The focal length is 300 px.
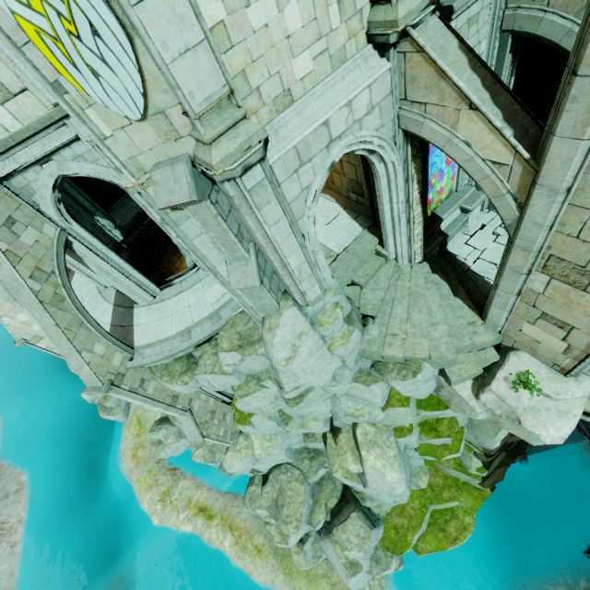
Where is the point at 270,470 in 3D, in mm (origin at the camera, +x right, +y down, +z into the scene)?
(-1509, 10846, 18219)

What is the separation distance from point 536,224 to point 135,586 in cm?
3479

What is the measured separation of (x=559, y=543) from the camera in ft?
51.5

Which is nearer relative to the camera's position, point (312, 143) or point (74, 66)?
point (74, 66)

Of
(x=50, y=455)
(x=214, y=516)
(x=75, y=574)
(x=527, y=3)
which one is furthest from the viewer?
(x=50, y=455)

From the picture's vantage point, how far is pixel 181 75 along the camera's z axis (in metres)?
3.85

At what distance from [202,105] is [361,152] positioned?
4128 mm

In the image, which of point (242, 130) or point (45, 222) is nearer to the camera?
point (242, 130)

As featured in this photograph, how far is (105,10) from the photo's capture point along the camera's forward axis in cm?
342

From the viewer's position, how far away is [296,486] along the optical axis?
1667cm

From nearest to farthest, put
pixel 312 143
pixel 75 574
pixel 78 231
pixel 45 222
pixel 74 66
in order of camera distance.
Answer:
pixel 74 66
pixel 312 143
pixel 45 222
pixel 78 231
pixel 75 574

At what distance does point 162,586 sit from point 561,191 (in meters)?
31.1

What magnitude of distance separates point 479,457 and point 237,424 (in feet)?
40.9

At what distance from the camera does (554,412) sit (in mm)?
8180

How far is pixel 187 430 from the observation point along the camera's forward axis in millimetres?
15156

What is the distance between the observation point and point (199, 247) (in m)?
6.78

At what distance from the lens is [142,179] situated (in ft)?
17.5

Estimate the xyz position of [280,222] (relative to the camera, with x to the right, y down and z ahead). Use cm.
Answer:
(-29, -149, 605)

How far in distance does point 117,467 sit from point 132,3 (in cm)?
3321

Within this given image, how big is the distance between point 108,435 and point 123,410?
25.6 ft

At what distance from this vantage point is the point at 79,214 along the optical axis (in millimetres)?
15453

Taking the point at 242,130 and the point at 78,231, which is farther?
the point at 78,231

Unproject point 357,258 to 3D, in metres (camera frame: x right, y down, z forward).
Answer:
(2.22, -1.30, 10.54)
